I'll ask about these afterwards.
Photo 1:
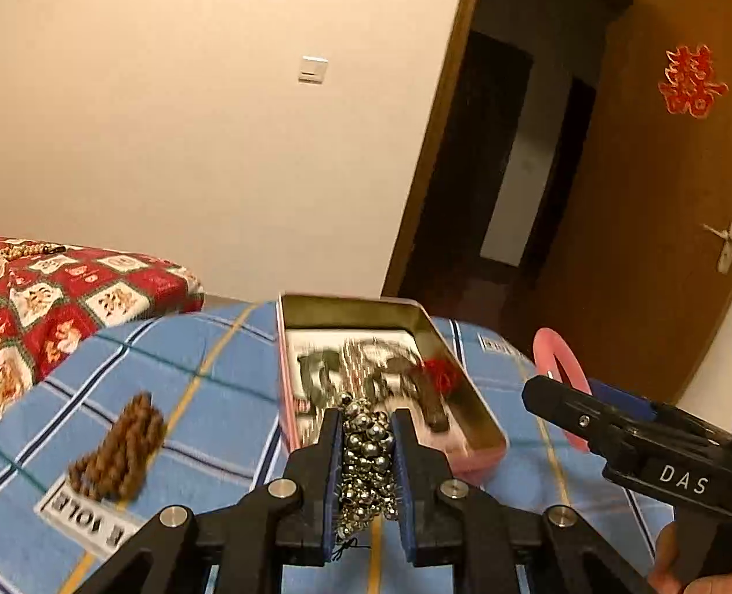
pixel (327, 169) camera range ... 1252 mm
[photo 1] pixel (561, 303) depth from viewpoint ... 1458 mm
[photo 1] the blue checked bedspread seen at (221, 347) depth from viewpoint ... 311 mm
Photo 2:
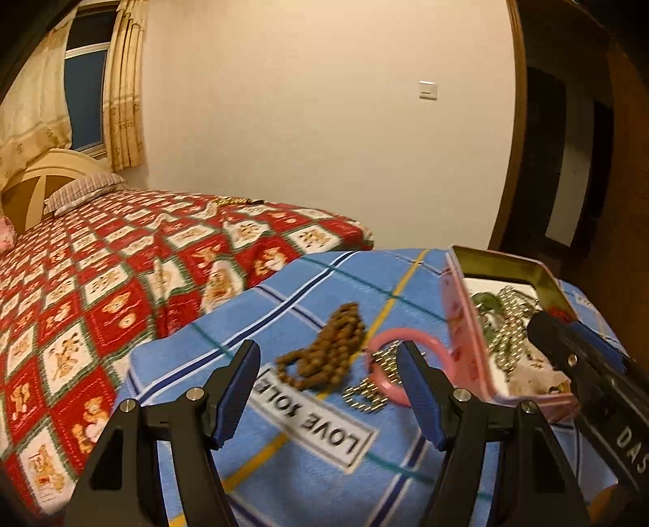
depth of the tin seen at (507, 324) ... 188 mm
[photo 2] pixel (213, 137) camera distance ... 1532 mm
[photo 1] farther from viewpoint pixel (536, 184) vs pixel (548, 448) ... pixel (536, 184)
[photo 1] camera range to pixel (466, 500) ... 68 mm
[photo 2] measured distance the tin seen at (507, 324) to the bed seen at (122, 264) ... 516 mm
